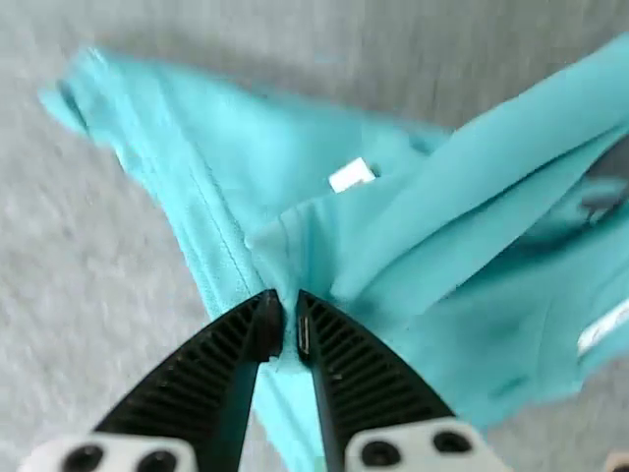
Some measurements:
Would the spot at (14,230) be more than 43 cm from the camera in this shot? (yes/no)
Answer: No
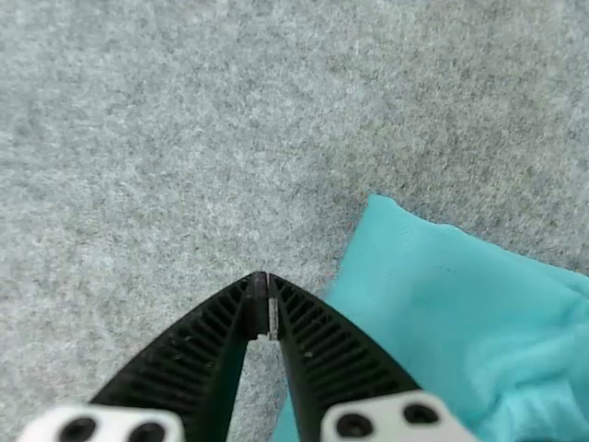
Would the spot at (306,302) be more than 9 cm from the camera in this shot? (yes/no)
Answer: Yes
